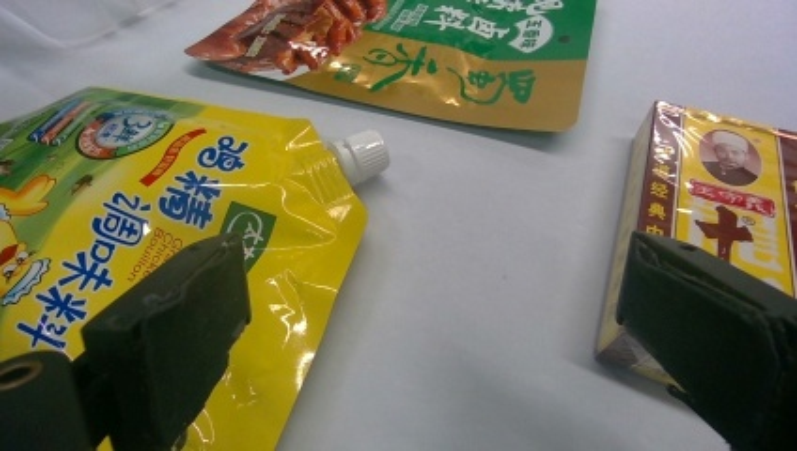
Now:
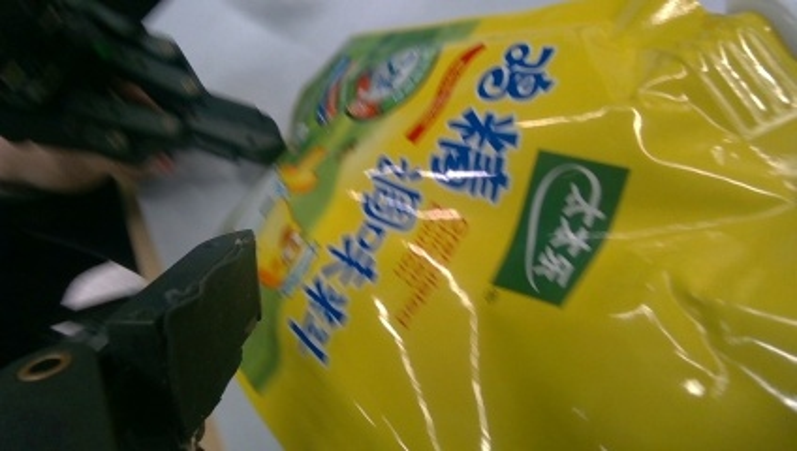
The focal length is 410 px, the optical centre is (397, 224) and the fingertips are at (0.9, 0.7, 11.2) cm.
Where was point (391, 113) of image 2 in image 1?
[124, 159]
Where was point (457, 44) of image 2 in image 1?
[186, 121]
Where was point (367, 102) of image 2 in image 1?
[102, 146]
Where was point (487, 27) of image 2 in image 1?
[209, 114]
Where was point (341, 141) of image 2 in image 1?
[73, 175]
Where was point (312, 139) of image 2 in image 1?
[31, 163]
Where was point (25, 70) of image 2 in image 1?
out of view
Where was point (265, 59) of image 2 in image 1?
out of view
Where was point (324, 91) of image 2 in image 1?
[46, 120]
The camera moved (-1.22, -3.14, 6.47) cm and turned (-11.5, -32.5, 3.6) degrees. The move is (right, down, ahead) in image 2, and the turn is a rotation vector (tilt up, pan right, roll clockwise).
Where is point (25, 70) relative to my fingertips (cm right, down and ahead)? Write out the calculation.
Match in image 1: out of view, so can't triangulate
Depth ~ 17.0 cm
Right of the camera ~ -15.6 cm
Down from the camera ~ -6.5 cm
Offset = (right, down, depth) - fingertips = (-15.6, -6.5, 17.0) - (0.9, 0.7, 11.2) = (-16.5, -7.2, 5.8) cm
Between the fingers? no
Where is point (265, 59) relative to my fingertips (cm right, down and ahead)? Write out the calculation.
Match in image 1: out of view, so can't triangulate
Depth ~ 25.6 cm
Right of the camera = (x - centre x) * depth / focal length = (265 - 397) * 25.6 / 410 = -8.2 cm
Down from the camera = (y - centre y) * depth / focal length = (59 - 224) * 25.6 / 410 = -10.3 cm
Offset = (right, down, depth) - fingertips = (-8.2, -10.3, 25.6) - (0.9, 0.7, 11.2) = (-9.1, -11.0, 14.4) cm
Between the fingers? no
